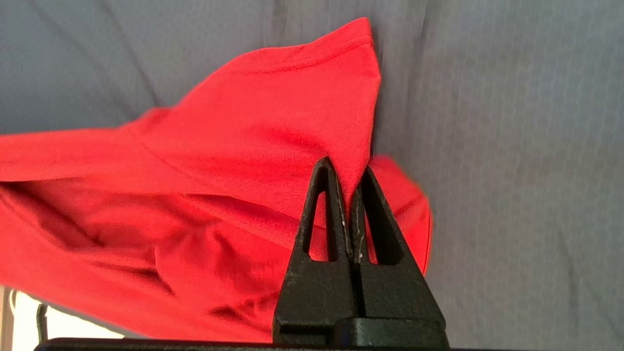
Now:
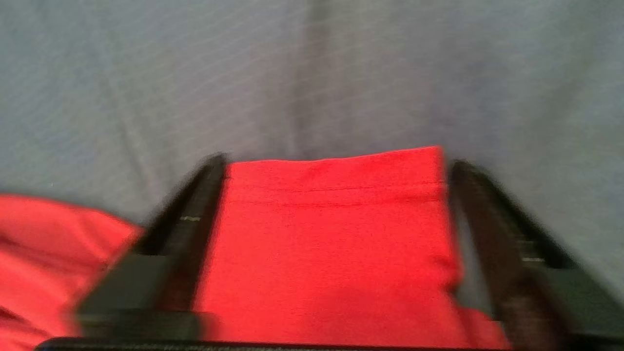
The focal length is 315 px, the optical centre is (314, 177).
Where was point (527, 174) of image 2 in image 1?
[405, 94]
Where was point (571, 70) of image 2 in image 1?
[419, 32]
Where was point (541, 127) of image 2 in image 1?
[409, 66]
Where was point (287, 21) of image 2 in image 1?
[257, 24]
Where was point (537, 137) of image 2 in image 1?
[407, 72]
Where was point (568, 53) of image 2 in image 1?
[417, 23]
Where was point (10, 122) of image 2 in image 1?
[69, 119]
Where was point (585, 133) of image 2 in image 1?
[431, 66]
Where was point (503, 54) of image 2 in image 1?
[383, 28]
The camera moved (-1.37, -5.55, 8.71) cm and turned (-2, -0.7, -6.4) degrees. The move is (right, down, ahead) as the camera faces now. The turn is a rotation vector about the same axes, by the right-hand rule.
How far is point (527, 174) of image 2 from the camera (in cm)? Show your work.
In image 1: (405, 94)
Lens distortion: small
Corrected for the turn = (405, 94) rotated by (2, 0.7, 6.4) degrees = (419, 93)
Shift in x = 419 - 527 = -108 px
Pixels from centre = 419 - 314 = 105 px
Depth = (focal length * move right - pixels from centre * move ahead) / shift = (315 * (-1.37) - 105 * 8.71) / (-108) = (-431.55 - 914.55) / (-108) = -1346.1 / (-108) = 12.5 cm
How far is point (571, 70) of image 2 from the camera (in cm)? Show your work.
In image 1: (419, 32)
Lens distortion: small
Corrected for the turn = (419, 32) rotated by (2, 0.7, 6.4) degrees = (442, 31)
Shift in x = 442 - 571 = -129 px
Pixels from centre = 442 - 314 = 128 px
Depth = (focal length * move right - pixels from centre * move ahead) / shift = (315 * (-1.37) - 128 * 8.71) / (-129) = (-431.55 - 1114.88) / (-129) = -1546.43 / (-129) = 12.0 cm
